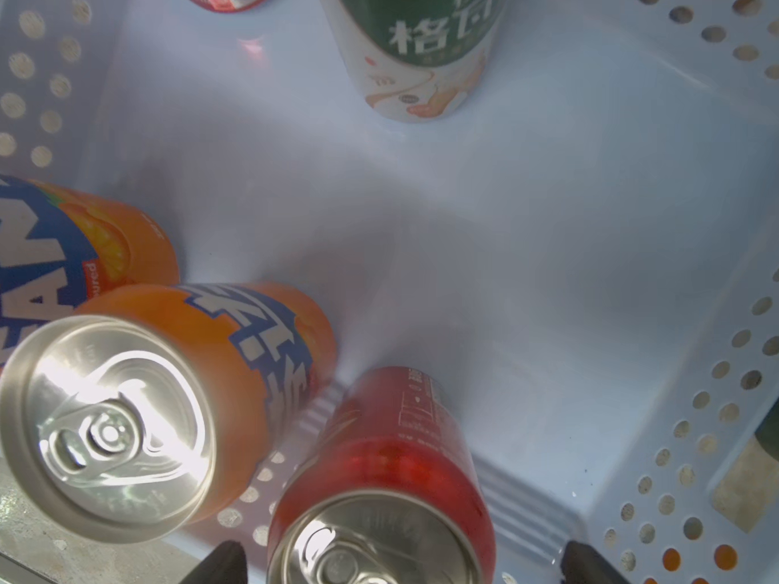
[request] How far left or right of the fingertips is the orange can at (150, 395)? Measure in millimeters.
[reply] left: 62
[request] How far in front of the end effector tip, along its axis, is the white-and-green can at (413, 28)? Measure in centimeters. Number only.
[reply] 6.6
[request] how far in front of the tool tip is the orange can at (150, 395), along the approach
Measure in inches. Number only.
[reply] 0.6
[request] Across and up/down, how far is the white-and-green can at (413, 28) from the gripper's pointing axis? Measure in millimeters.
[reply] right: 2 / up: 112
